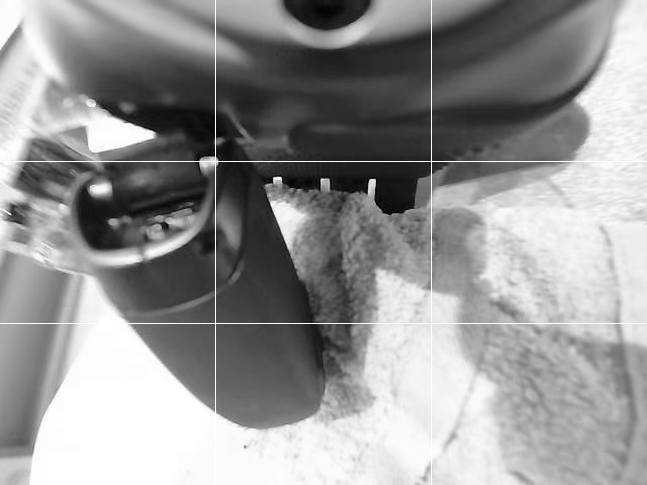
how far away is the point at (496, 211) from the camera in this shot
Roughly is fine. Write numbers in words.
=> One hundred four millimetres.
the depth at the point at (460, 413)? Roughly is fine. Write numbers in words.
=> Ninety-nine millimetres.
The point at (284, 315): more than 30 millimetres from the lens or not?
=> Yes.
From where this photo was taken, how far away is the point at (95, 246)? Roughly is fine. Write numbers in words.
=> Sixty-four millimetres.
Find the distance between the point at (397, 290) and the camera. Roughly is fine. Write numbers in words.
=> One hundred six millimetres.
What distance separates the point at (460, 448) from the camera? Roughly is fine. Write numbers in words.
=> Ninety-eight millimetres.
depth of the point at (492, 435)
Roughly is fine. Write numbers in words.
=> Ninety-six millimetres.
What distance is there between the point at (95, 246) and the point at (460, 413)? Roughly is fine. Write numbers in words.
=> One hundred twelve millimetres.
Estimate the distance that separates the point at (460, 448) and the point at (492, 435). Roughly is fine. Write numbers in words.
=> Eleven millimetres.
